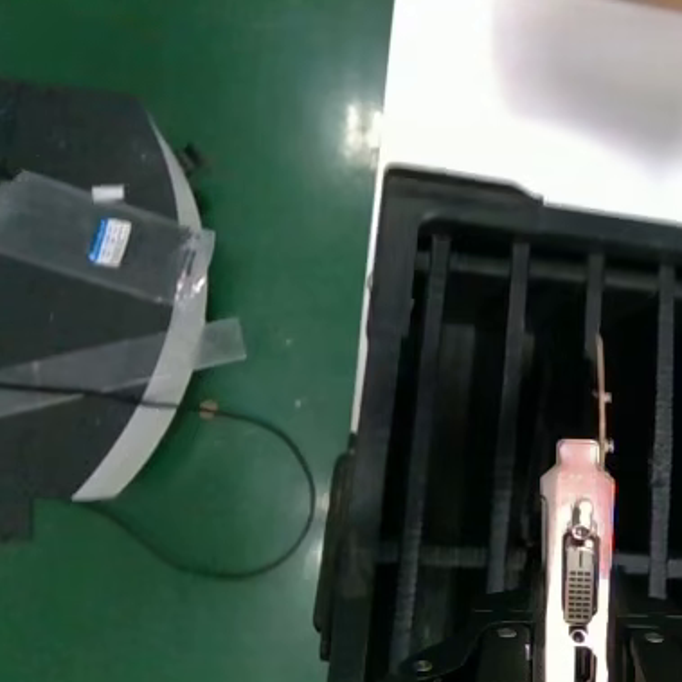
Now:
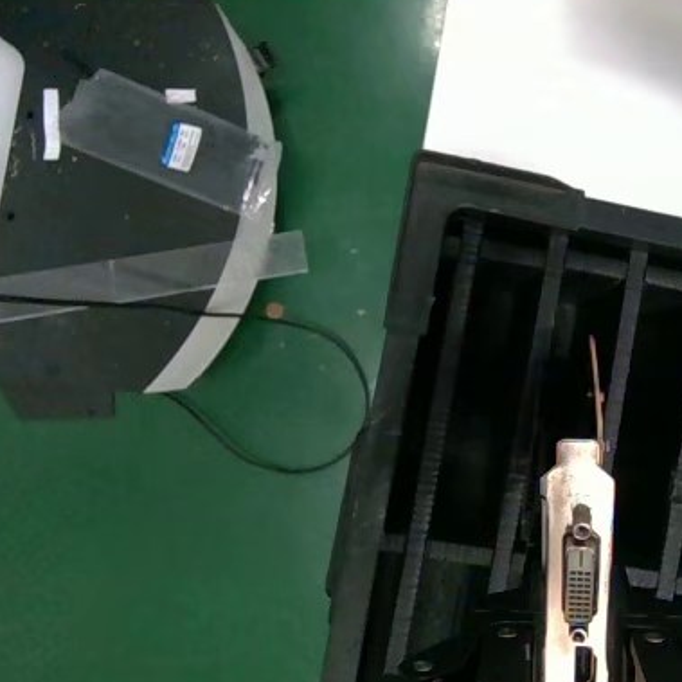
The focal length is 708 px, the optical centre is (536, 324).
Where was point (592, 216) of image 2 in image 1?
[552, 221]
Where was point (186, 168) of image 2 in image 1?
[115, 262]
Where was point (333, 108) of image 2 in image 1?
[260, 204]
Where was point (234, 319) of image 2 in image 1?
[171, 411]
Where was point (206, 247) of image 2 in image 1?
[137, 340]
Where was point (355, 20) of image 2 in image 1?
[278, 120]
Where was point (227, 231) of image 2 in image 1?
[160, 322]
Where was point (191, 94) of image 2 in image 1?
[119, 190]
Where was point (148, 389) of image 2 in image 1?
[76, 496]
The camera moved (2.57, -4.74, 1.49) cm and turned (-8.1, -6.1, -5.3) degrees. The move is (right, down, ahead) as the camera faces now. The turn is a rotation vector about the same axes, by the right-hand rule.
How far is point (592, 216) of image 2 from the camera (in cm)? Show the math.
Same point in image 1: (552, 221)
Lens distortion: small
With the camera's turn undone = (552, 221) rotated by (8.1, 6.1, 5.3) degrees = (644, 120)
Disparity in y = 120 - 216 = -96 px
Pixels from centre = 120 - 324 = -204 px
Depth = (focal length * move down - pixels from centre * move ahead) / disparity = (708 * (-4.74) - (-204) * 1.49) / (-96) = (-3355.92 - (-303.96)) / (-96) = -3051.96 / (-96) = 31.8 cm
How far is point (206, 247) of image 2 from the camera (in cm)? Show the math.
Same point in image 1: (137, 340)
Lens distortion: small
With the camera's turn undone = (137, 340) rotated by (8.1, 6.1, 5.3) degrees = (232, 209)
Disparity in y = 209 - 247 = -38 px
Pixels from centre = 209 - 324 = -115 px
Depth = (focal length * move down - pixels from centre * move ahead) / disparity = (708 * (-4.74) - (-115) * 1.49) / (-38) = (-3355.92 - (-171.35)) / (-38) = -3184.57 / (-38) = 83.8 cm
